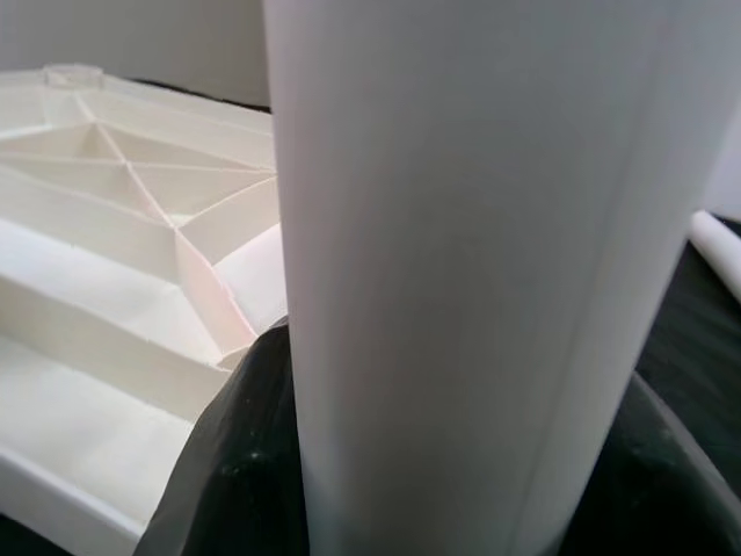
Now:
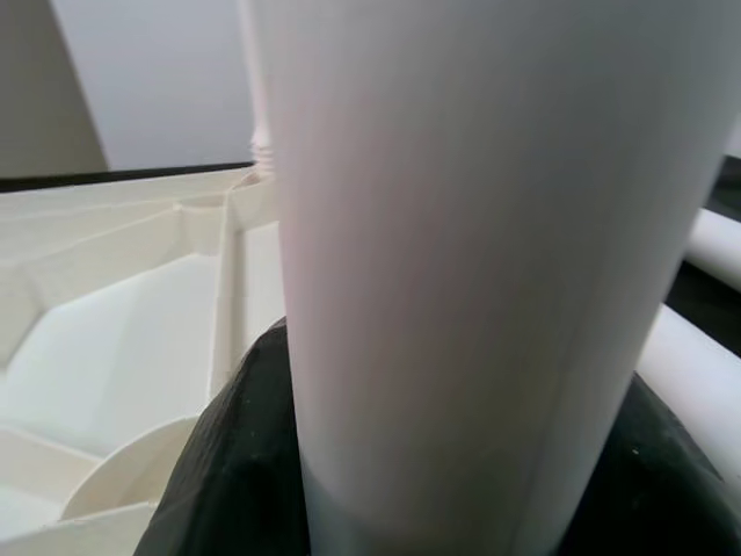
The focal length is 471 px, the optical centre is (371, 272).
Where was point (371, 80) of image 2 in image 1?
out of view
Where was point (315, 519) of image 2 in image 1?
on the gripper
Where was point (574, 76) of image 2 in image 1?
out of view
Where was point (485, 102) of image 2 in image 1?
out of view
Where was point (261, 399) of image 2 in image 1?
on the gripper
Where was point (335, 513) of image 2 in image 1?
moved
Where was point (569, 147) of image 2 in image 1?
out of view
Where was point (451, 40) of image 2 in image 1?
out of view
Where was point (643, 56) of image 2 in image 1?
out of view
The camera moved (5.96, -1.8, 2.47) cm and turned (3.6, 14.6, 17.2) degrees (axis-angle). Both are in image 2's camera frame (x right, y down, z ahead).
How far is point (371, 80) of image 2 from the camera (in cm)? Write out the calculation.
Match in image 1: out of view, so can't triangulate
Estimated depth: about 4.6 cm
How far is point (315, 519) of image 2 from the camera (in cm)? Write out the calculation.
Match in image 1: it moves with the camera, so can't triangulate
Estimated depth: about 6.0 cm
